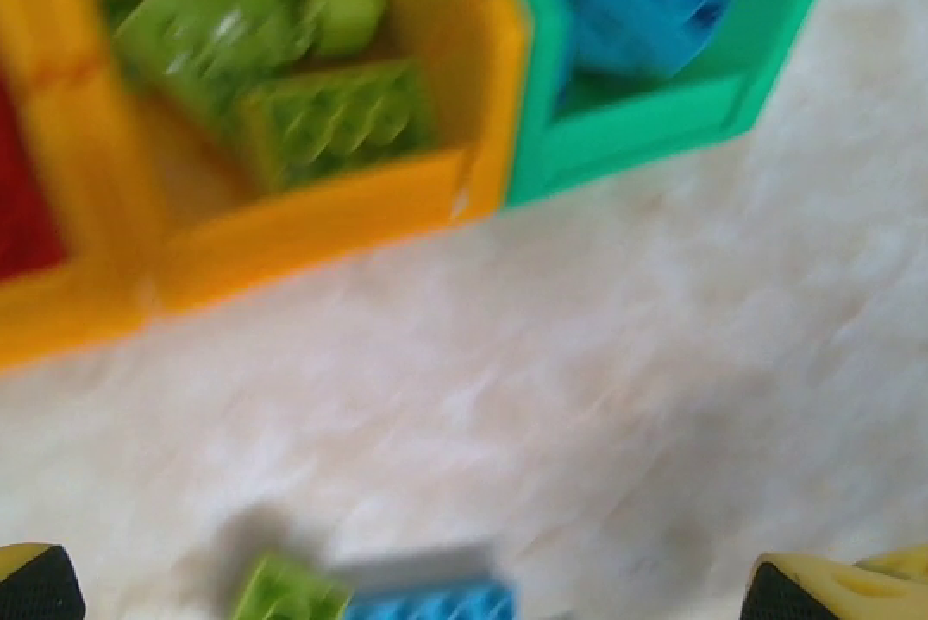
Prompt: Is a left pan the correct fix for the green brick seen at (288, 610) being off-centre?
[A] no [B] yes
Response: [B]

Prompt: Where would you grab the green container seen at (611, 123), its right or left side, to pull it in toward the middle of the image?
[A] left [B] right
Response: [A]

